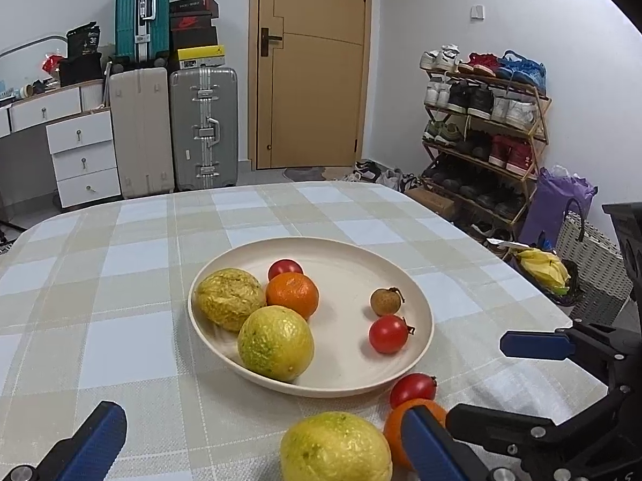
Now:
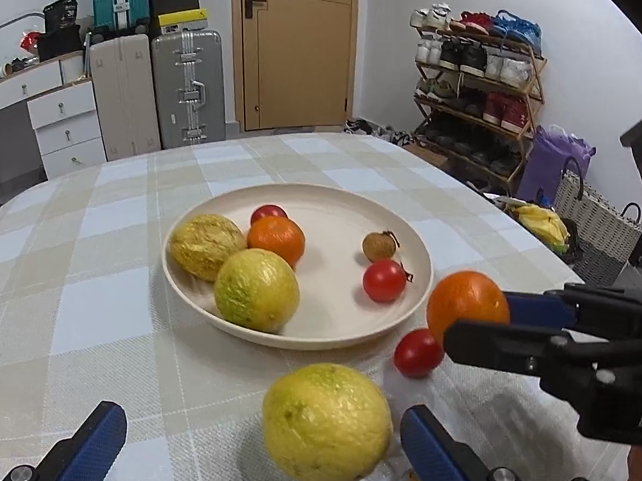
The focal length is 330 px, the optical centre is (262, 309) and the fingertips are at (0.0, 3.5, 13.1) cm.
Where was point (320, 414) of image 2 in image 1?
[332, 454]
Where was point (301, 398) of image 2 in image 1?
[317, 440]
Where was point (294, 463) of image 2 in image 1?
out of view
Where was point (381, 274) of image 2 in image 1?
[386, 328]
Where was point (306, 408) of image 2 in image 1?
[321, 449]
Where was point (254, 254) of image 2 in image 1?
[276, 312]
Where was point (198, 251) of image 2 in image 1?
[223, 303]
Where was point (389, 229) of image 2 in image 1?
[395, 285]
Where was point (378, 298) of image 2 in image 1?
[383, 350]
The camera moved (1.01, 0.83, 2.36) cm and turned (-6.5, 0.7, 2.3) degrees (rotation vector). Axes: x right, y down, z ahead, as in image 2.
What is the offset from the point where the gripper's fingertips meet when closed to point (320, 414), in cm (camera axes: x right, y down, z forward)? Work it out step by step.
In image 1: (332, 454)
Lens distortion: too large to triangulate
Estimated depth ~ 11.6 cm
Right of the camera = (x - centre x) * depth / focal length = (320 - 262) * 11.6 / 330 = 2.0 cm
Down from the camera = (y - centre y) * depth / focal length = (414 - 309) * 11.6 / 330 = 3.7 cm
Offset = (right, down, depth) - fingertips = (2.0, 3.7, 11.6) - (0.0, 3.5, 13.1) = (2.0, 0.2, -1.5) cm
Is that point where the fingertips would close? maybe
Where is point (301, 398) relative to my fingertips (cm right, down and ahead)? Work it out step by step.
In image 1: (317, 440)
Lens distortion: too large to triangulate
Estimated depth ~ 12.3 cm
Right of the camera = (x - centre x) * depth / focal length = (301 - 262) * 12.3 / 330 = 1.5 cm
Down from the camera = (y - centre y) * depth / focal length = (398 - 309) * 12.3 / 330 = 3.3 cm
Offset = (right, down, depth) - fingertips = (1.5, 3.3, 12.3) - (0.0, 3.5, 13.1) = (1.5, -0.2, -0.8) cm
Is that point where the fingertips would close? yes
